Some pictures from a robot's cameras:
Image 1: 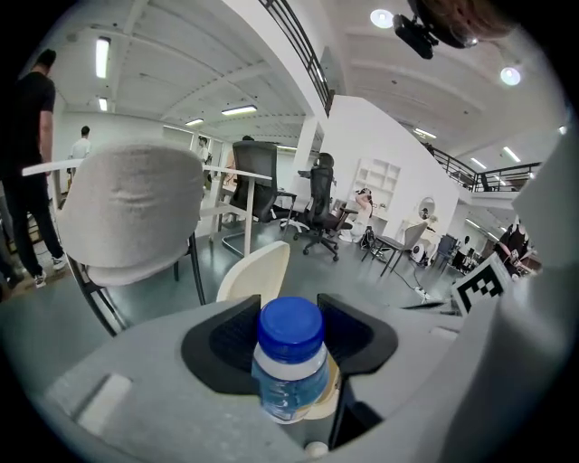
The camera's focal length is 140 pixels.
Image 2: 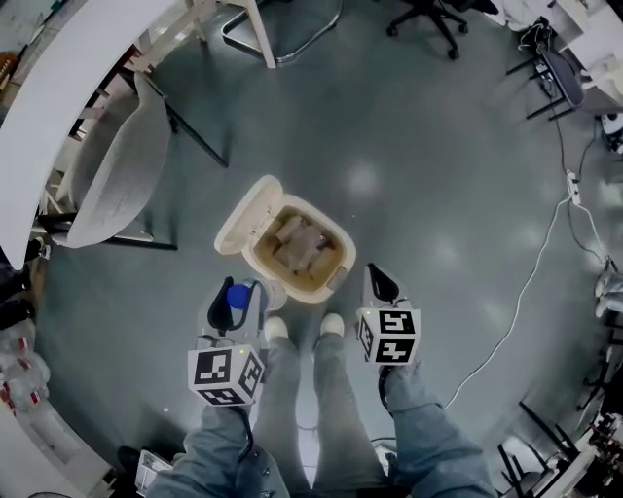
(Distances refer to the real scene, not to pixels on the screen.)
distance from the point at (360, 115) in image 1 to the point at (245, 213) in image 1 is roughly 4.02 metres
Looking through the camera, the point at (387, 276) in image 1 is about 1.51 metres away.
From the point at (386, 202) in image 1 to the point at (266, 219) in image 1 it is 3.18 metres.
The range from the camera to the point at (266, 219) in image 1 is 1.11 metres.
